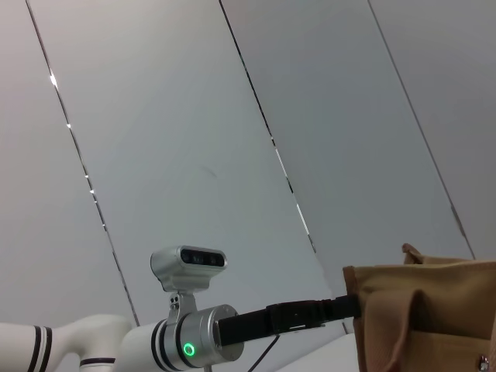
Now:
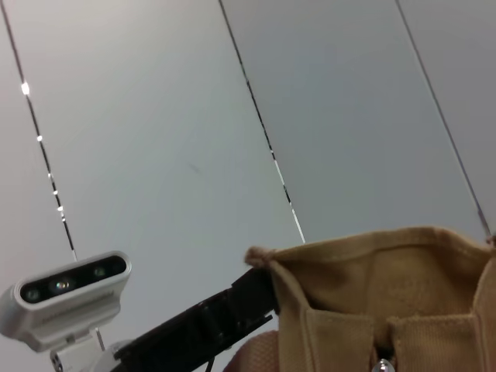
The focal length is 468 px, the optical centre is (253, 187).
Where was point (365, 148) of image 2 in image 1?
[359, 155]
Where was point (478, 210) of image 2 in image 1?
[452, 208]
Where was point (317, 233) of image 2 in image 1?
[320, 227]
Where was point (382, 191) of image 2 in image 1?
[374, 192]
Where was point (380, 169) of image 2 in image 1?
[373, 173]
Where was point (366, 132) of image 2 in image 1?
[360, 142]
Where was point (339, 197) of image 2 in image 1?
[338, 196]
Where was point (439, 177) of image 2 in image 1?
[421, 181]
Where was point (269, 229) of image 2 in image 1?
[277, 223]
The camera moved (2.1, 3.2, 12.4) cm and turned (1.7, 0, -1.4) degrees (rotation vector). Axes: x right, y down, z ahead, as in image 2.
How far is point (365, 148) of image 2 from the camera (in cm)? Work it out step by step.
Same point in image 1: (359, 155)
Lens distortion: small
With the camera's turn undone = (359, 155) rotated by (-1.7, 0, 1.4) degrees = (359, 172)
Parallax in y = 172 - 148 = 24 px
Pixels from centre = 172 - 187 = -15 px
Depth = (focal length * move down - pixels from centre * move ahead) / parallax = (468 * 3.2 - (-15) * 12.4) / 24 = (1497.6 - (-186)) / 24 = 1683.6 / 24 = 70.1 cm
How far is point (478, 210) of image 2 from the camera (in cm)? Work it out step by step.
Same point in image 1: (452, 208)
Lens distortion: small
With the camera's turn undone = (452, 208) rotated by (-1.7, 0, 1.4) degrees = (452, 227)
Parallax in x = 452 - 478 = -26 px
Pixels from centre = 452 - 253 = 199 px
Depth = (focal length * move right - pixels from centre * move ahead) / parallax = (468 * 2.1 - 199 * 12.4) / (-26) = (982.8 - 2467.6) / (-26) = -1484.8 / (-26) = 57.1 cm
